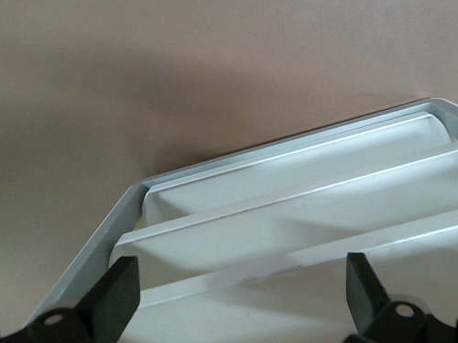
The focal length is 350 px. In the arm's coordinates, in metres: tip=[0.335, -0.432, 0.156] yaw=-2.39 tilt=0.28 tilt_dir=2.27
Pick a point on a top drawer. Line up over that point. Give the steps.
Top drawer: pixel (264, 320)
Spot straight below the gripper: (256, 135)
Offset right in the image: about 0.009 m
Offset up in the image: about -0.037 m
Image right, in the arm's axes = (cos(yaw), sin(yaw)) = (cos(-2.39), sin(-2.39)) = (-0.731, -0.683)
Image up, in the arm's axes = (-sin(yaw), cos(yaw)) = (0.683, -0.731)
Move = offset right * image right + offset up * image up = 0.009 * (-0.731, -0.683) + (-0.037) * (0.683, -0.731) = (-0.032, 0.021) m
Target = tip + move = (0.335, -0.432) + (-0.032, 0.021) = (0.303, -0.411) m
Distance to move = sqrt((-0.032)^2 + 0.021^2) = 0.038 m
Lined up already (within 0.02 m)? 0.038 >= 0.02, so no
